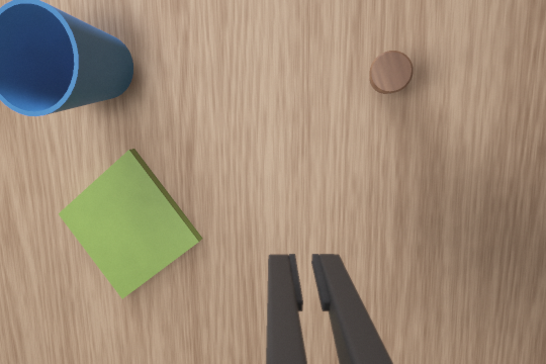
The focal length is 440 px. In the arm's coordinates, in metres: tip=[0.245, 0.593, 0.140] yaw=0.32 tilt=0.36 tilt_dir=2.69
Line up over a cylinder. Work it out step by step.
Cylinder: pixel (390, 72)
Spot straight below the gripper: (337, 174)
Offset right in the picture ≈ 0.029 m
Offset up in the picture ≈ 0.066 m
Picture right, in the arm's axes = (cos(yaw), sin(yaw)) = (cos(0.32), sin(0.32)) = (0.949, 0.315)
Picture up, in the arm's axes = (-sin(yaw), cos(yaw)) = (-0.315, 0.949)
Move = offset right × picture right + offset up × picture up = 0.029 × (0.949, 0.315) + 0.066 × (-0.315, 0.949) = (0.007, 0.072) m
Goal = tip + move = (0.245, 0.593) + (0.007, 0.072) = (0.252, 0.665) m
Distance to move = √(0.007² + 0.072²) = 0.072 m
Lined up before moving (within 0.02 m)? 0.072 ≥ 0.02, so no
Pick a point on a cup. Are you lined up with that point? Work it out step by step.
Cup: pixel (45, 60)
Spot straight below the gripper: (337, 174)
Offset right in the picture ≈ -0.205 m
Offset up in the picture ≈ 0.081 m
Picture right, in the arm's axes = (cos(yaw), sin(yaw)) = (cos(0.32), sin(0.32)) = (0.949, 0.315)
Picture up, in the arm's axes = (-sin(yaw), cos(yaw)) = (-0.315, 0.949)
Move = offset right × picture right + offset up × picture up = -0.205 × (0.949, 0.315) + 0.081 × (-0.315, 0.949) = (-0.220, 0.012) m
Goal = tip + move = (0.245, 0.593) + (-0.220, 0.012) = (0.025, 0.605) m
Distance to move = √((-0.220)² + 0.012²) = 0.220 m
Lined up (within 0.02 m)? 0.220 ≥ 0.02, so no
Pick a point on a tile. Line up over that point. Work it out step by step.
Tile: pixel (129, 224)
Spot straight below the gripper: (337, 174)
Offset right in the picture ≈ -0.162 m
Offset up in the picture ≈ -0.046 m
Picture right, in the arm's axes = (cos(yaw), sin(yaw)) = (cos(0.32), sin(0.32)) = (0.949, 0.315)
Picture up, in the arm's axes = (-sin(yaw), cos(yaw)) = (-0.315, 0.949)
Move = offset right × picture right + offset up × picture up = -0.162 × (0.949, 0.315) + (-0.046) × (-0.315, 0.949) = (-0.139, -0.095) m
Goal = tip + move = (0.245, 0.593) + (-0.139, -0.095) = (0.106, 0.498) m
Distance to move = √((-0.139)² + (-0.095)²) = 0.168 m
Lined up before moving (within 0.02 m)? 0.168 ≥ 0.02, so no
